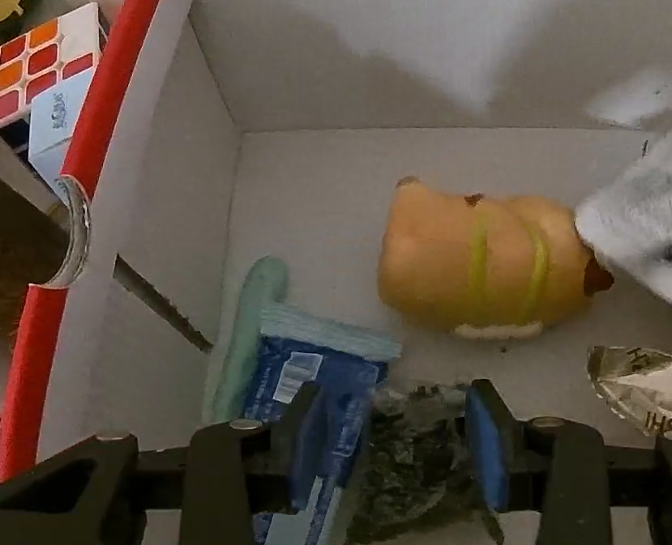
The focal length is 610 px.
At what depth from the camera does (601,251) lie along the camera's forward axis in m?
0.178

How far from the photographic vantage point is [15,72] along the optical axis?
232 mm

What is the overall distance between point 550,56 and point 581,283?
8.8 cm

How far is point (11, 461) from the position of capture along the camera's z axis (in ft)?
0.361

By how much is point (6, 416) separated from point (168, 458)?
45 millimetres

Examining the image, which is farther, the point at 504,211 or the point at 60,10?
the point at 60,10

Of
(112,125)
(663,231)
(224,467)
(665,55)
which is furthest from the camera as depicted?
(665,55)

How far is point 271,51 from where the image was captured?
0.215 metres

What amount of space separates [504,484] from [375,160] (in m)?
0.172

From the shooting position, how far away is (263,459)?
10.3 centimetres

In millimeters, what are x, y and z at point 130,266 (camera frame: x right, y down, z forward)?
(-57, -1, 162)

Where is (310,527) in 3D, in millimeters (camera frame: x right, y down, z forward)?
(-9, 81, 182)

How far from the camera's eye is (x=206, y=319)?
0.710 feet

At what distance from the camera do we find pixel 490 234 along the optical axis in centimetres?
17.7

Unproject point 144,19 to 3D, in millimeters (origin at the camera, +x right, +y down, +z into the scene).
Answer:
(-58, -74, 163)

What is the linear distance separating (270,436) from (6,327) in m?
0.131

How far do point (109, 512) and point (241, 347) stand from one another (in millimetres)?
142

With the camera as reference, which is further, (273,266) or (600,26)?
(273,266)

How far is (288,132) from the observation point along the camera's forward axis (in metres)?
0.259

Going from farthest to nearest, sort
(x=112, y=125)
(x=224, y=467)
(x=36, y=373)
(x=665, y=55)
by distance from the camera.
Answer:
(x=665, y=55) > (x=112, y=125) > (x=36, y=373) > (x=224, y=467)

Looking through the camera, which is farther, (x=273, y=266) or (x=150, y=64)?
(x=273, y=266)

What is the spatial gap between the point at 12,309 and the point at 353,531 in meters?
0.136

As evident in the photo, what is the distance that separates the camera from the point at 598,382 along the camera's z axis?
17.0 centimetres
